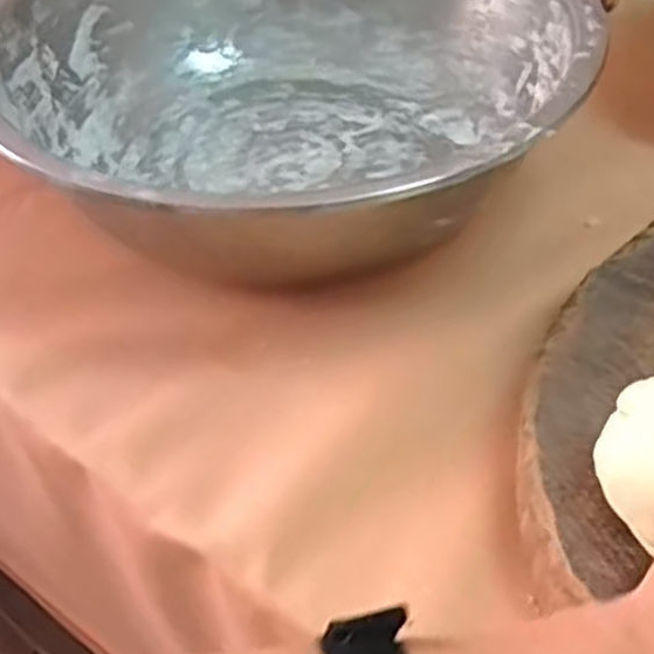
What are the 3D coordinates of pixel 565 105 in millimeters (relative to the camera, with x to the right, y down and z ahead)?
(113, -105, 412)

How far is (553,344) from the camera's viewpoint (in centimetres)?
39.2

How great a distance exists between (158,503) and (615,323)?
219 mm

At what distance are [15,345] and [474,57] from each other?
339 millimetres

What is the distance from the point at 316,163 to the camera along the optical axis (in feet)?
1.823

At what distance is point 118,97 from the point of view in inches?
23.11

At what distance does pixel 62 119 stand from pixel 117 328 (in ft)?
0.521

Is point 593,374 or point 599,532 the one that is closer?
point 599,532

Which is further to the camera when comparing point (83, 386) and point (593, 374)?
point (83, 386)

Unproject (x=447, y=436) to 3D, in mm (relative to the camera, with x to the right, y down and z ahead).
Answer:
(54, 49, 397)

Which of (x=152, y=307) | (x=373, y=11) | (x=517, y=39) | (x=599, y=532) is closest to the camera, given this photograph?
(x=599, y=532)

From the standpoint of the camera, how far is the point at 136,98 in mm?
596

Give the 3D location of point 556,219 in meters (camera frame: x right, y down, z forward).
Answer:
(0.130, -0.061, 0.498)

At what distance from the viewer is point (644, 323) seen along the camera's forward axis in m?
0.396

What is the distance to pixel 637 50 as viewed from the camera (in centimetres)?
59.4

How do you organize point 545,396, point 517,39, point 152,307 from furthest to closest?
point 517,39 → point 152,307 → point 545,396

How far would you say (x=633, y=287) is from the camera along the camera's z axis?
0.412m

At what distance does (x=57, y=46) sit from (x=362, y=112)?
0.649ft

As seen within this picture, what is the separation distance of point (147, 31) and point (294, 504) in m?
0.374

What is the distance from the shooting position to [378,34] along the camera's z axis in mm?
623

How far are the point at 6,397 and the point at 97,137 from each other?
19.9 centimetres

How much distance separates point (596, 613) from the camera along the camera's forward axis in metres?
0.248
